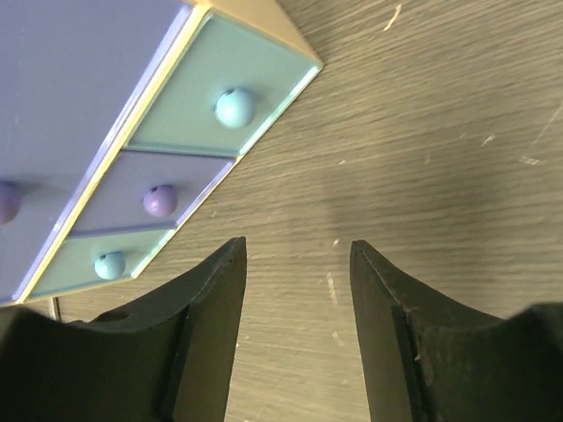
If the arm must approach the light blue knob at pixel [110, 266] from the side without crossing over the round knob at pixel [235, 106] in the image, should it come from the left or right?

left

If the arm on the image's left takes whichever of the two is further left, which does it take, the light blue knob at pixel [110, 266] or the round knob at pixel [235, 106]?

the light blue knob

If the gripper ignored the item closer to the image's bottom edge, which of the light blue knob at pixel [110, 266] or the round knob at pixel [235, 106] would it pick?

the round knob

